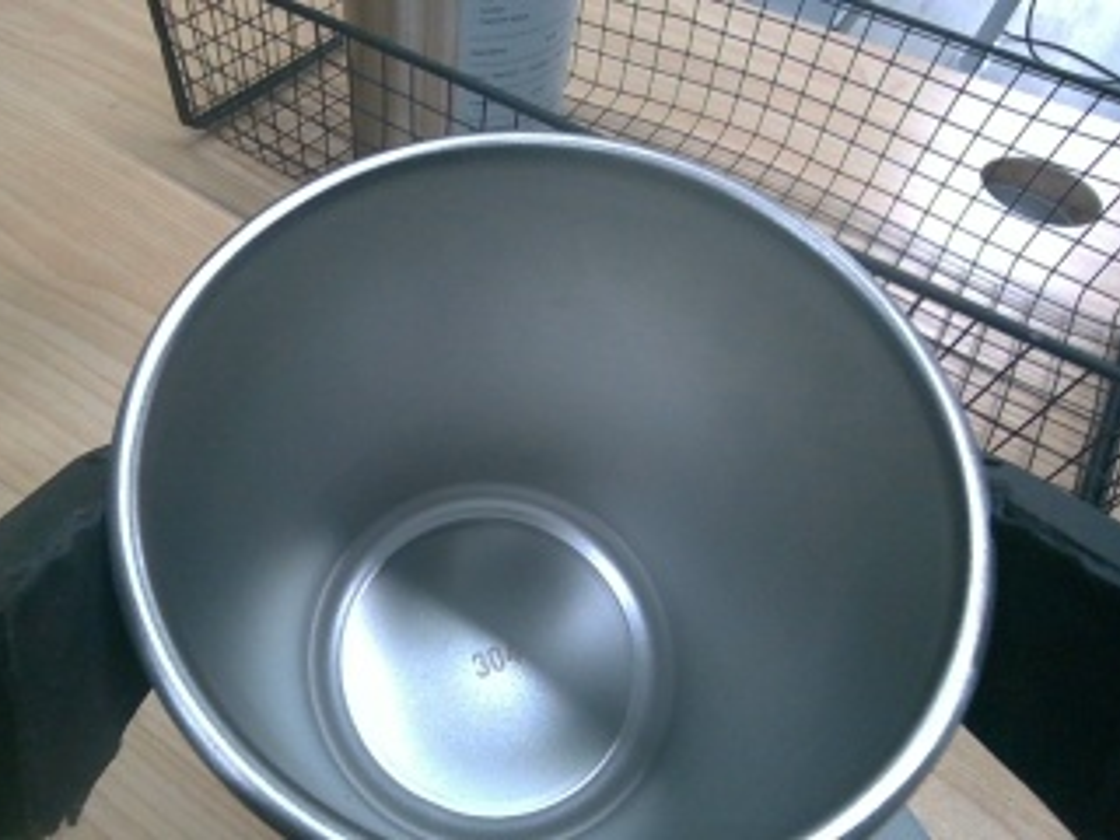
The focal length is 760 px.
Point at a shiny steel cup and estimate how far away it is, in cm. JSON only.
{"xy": [551, 516], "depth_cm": 12.4}
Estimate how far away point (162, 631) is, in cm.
6.3
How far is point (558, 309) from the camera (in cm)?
9.9
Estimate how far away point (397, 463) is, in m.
0.114
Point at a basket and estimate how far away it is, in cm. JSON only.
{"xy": [995, 176], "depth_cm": 34.8}
